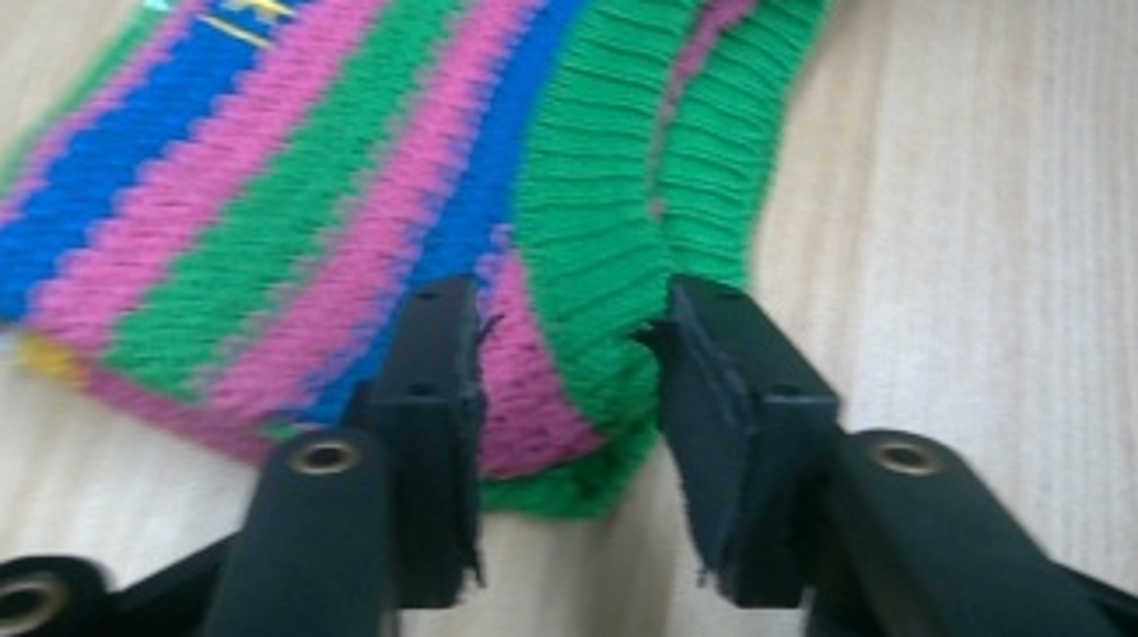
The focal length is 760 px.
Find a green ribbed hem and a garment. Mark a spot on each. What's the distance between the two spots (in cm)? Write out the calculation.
Green ribbed hem: at (604, 253), depth ≈ 12.7 cm
Garment: at (386, 110), depth ≈ 14.0 cm
Gap in the image plane ≈ 4.8 cm
Depth gap = 14.0 - 12.7 = 1.3 cm
Total distance = √(gap in the image plane² + depth gap²) = √(4.8² + 1.3²) = 5.0 cm
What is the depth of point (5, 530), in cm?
13.0
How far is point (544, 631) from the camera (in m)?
0.12
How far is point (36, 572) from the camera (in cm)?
6.3
